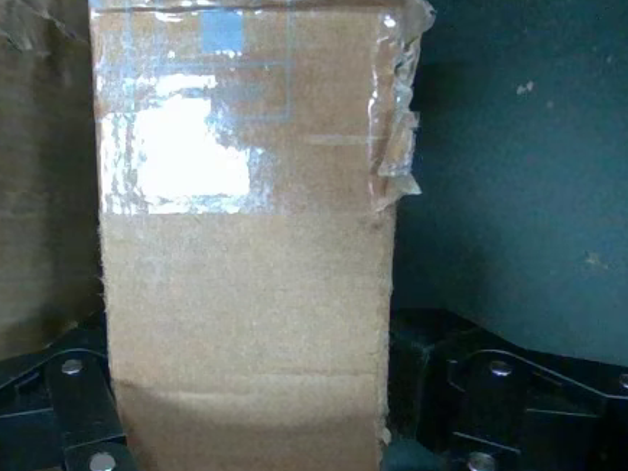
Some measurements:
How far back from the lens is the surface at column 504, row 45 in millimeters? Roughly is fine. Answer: Approx. 265 mm.
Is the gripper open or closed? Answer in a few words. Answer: Open, jaws wide apart
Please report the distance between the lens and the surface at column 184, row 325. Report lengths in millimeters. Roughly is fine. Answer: Approx. 115 mm.
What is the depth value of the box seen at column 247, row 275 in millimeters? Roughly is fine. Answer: Approx. 115 mm.
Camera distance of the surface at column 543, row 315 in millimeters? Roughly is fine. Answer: Approx. 266 mm.
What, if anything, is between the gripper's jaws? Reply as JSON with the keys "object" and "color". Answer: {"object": "taped cardboard box", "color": "brown"}
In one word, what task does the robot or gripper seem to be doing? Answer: Grasping
